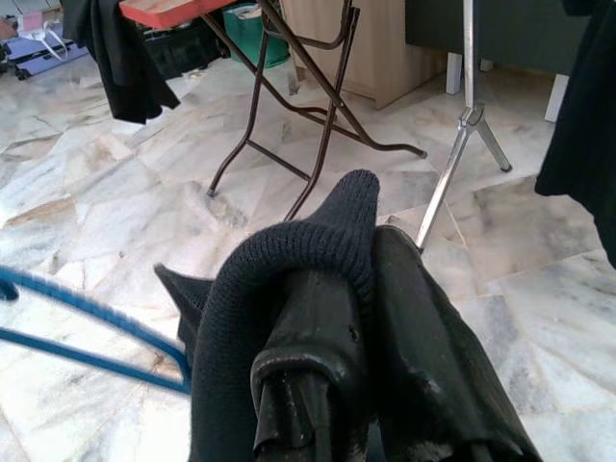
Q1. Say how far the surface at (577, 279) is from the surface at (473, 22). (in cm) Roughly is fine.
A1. about 63 cm

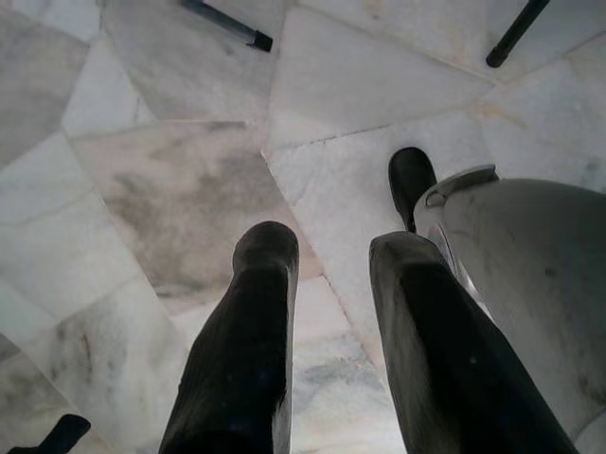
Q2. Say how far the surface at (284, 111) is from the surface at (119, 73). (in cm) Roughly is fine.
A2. about 29 cm

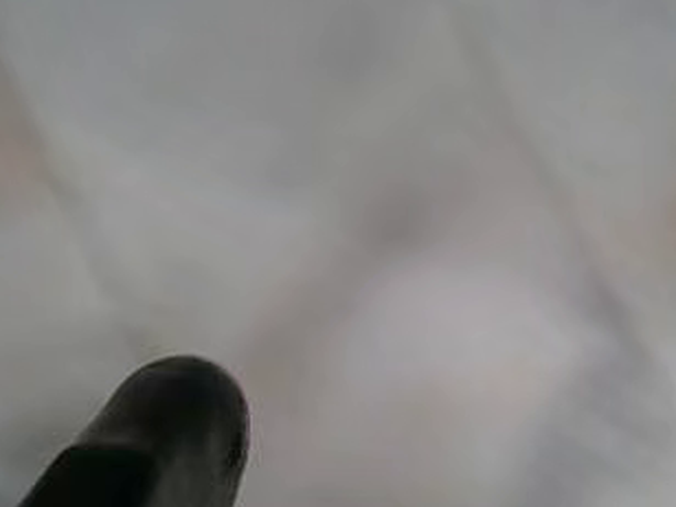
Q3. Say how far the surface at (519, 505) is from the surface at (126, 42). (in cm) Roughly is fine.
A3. about 46 cm

